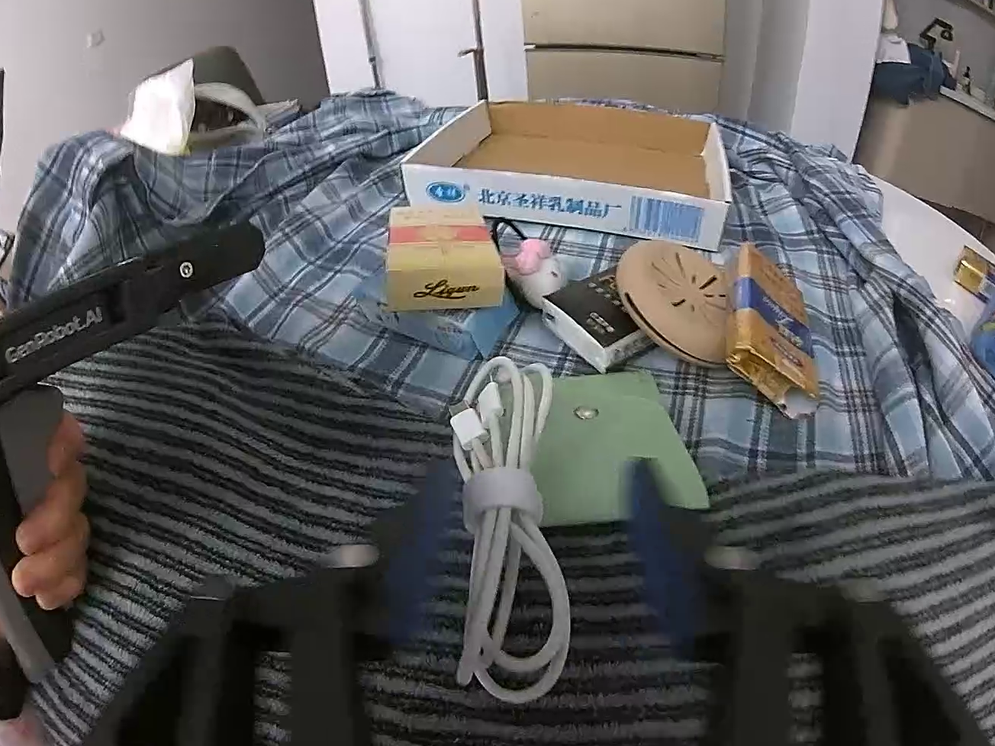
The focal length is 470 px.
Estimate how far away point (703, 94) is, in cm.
105.8
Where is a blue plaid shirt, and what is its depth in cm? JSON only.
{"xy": [906, 401], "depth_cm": 18.1}
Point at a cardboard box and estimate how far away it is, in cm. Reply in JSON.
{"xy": [444, 263], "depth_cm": 21.5}
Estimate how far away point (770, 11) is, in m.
1.13
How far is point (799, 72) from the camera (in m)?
1.02
